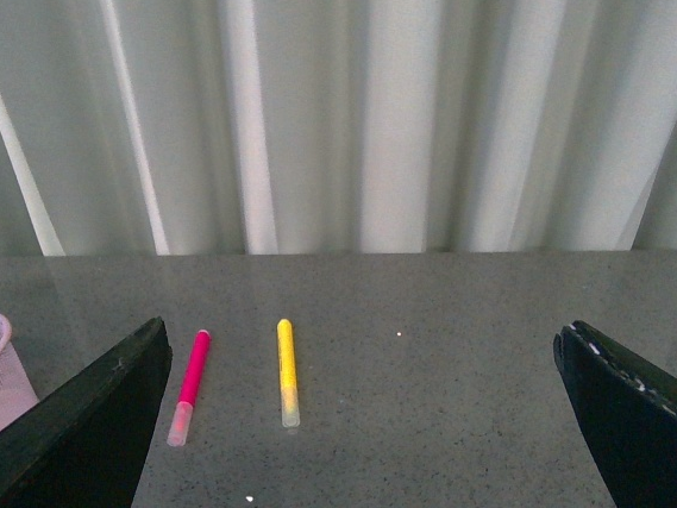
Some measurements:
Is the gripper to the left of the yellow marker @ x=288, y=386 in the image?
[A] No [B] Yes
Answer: [A]
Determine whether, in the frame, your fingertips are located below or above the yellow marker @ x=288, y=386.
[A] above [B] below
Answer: [A]
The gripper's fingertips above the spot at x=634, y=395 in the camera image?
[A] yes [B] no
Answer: [A]
